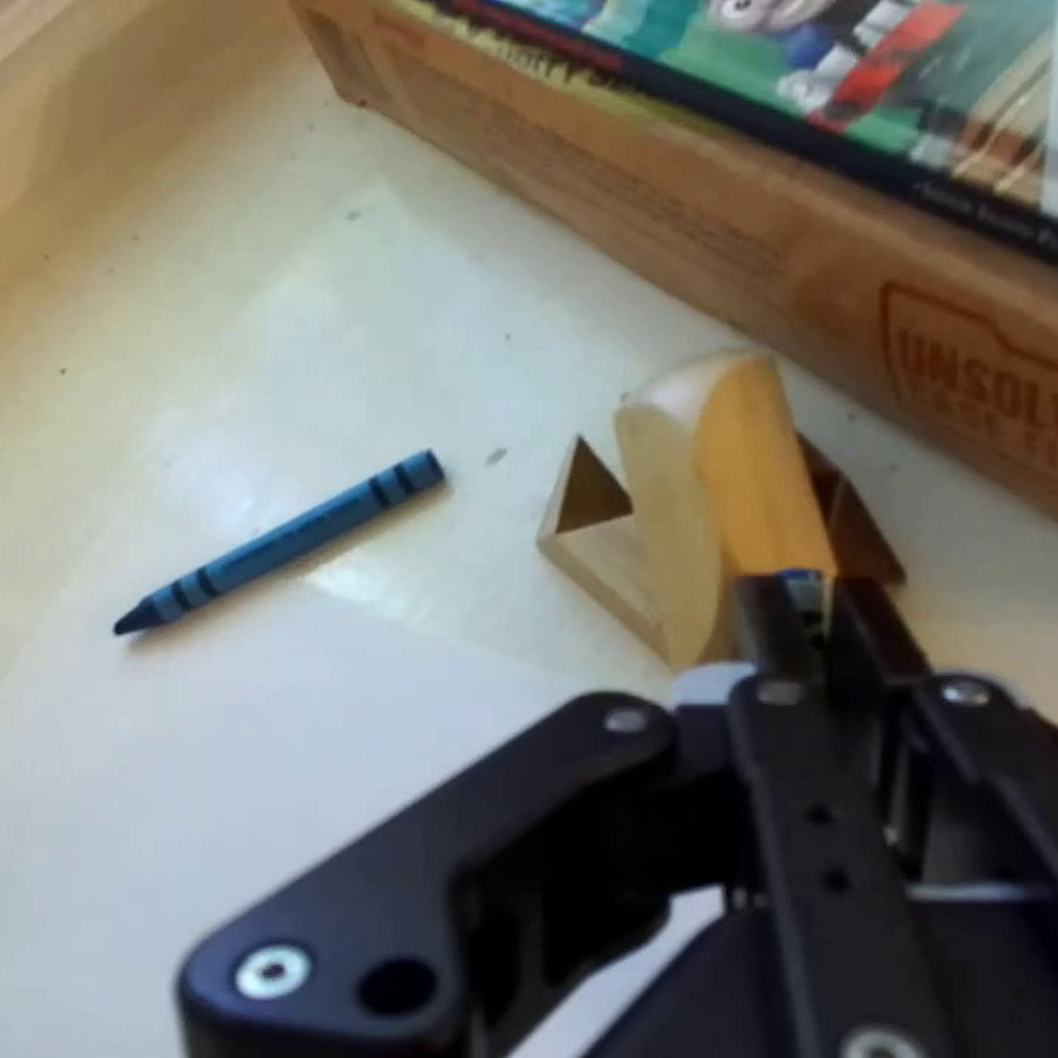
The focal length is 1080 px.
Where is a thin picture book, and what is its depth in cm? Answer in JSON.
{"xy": [985, 131], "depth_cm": 18.0}
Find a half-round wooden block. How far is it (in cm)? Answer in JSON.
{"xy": [748, 472], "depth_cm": 17.3}
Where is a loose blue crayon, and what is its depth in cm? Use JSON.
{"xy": [278, 544], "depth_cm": 25.0}
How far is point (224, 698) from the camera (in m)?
0.241
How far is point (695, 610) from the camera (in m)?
0.179
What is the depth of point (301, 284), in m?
0.306
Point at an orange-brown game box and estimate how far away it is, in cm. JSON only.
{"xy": [778, 265], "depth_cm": 21.2}
